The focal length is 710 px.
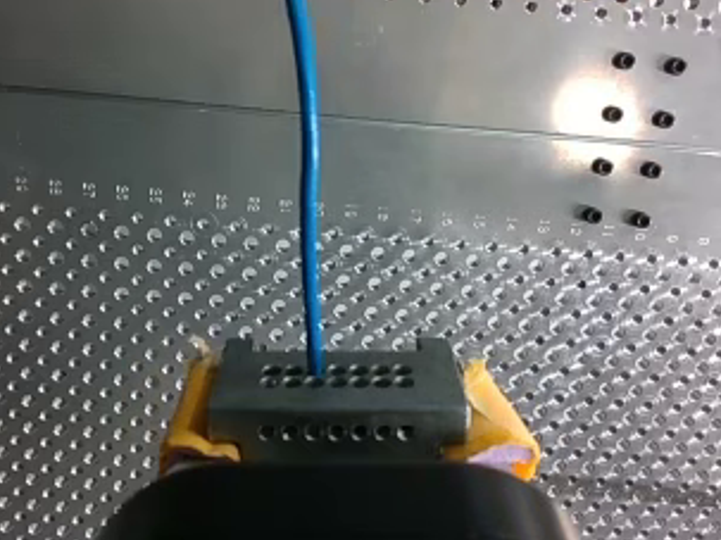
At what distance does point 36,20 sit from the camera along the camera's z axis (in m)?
0.40

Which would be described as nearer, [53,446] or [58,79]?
[58,79]

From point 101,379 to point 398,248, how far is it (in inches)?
8.39

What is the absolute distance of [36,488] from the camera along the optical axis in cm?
48.4

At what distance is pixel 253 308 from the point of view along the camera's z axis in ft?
1.50

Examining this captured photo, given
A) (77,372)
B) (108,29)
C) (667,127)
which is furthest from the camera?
(77,372)

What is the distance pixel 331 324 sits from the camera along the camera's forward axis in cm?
46.2

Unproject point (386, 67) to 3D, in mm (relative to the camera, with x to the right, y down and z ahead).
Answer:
(15, -117, 419)

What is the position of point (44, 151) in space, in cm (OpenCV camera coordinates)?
(-18.9, -7.1, 42.1)

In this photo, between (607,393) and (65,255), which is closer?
(65,255)

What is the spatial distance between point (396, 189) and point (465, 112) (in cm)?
6.0

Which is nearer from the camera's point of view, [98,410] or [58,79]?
[58,79]

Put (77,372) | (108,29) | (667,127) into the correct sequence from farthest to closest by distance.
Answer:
1. (77,372)
2. (667,127)
3. (108,29)

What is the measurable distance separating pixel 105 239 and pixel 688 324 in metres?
0.38

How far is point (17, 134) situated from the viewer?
41.7 cm

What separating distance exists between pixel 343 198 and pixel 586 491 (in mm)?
270

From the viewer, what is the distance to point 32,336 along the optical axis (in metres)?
0.45

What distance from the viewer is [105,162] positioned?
425 millimetres

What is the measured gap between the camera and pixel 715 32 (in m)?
0.42

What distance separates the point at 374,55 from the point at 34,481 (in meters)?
0.36

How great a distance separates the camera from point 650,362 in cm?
48.2

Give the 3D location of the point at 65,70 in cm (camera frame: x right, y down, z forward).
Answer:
(-17.0, -11.5, 40.8)

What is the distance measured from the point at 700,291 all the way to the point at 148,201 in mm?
352
